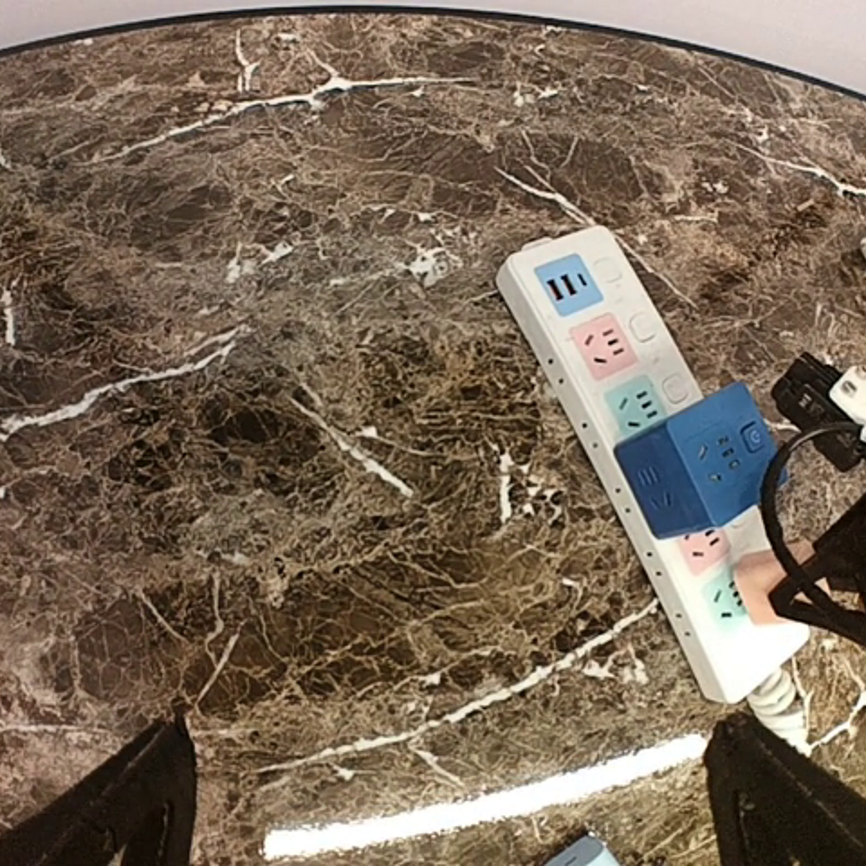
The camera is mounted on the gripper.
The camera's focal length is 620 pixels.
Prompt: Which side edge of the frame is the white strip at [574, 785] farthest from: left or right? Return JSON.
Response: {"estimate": "left"}

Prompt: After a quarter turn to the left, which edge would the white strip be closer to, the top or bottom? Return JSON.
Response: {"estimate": "top"}

